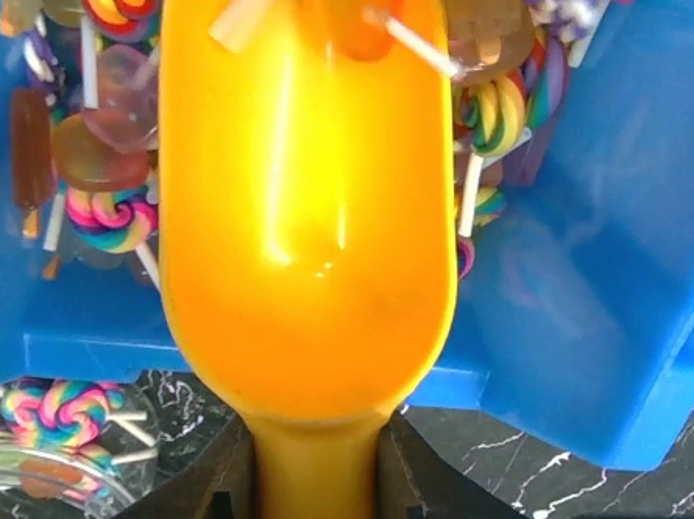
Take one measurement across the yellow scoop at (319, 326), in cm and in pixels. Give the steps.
Real size: about 5.5 cm
Opposite edges: (171, 328), (449, 325)
Size in pixels = sqrt((449 - 171)^2 + (328 - 325)^2) = 278 px
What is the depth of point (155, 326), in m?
0.18
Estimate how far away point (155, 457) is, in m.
0.27
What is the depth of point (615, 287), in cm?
13.2
